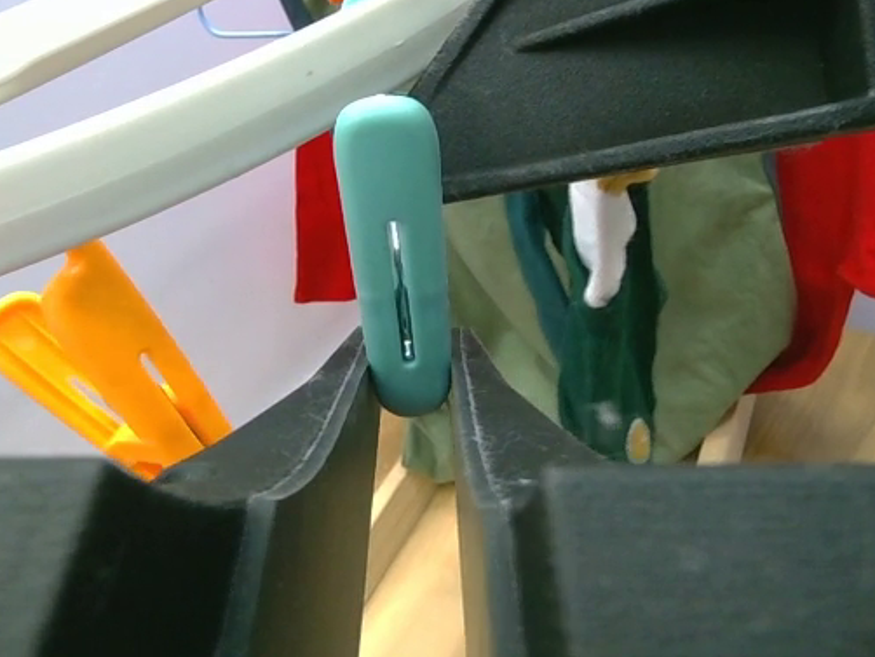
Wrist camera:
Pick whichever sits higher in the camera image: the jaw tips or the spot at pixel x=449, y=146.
The spot at pixel x=449, y=146
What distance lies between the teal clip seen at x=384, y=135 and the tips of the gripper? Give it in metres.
Approx. 0.063 m
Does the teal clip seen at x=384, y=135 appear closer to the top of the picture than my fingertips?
Yes
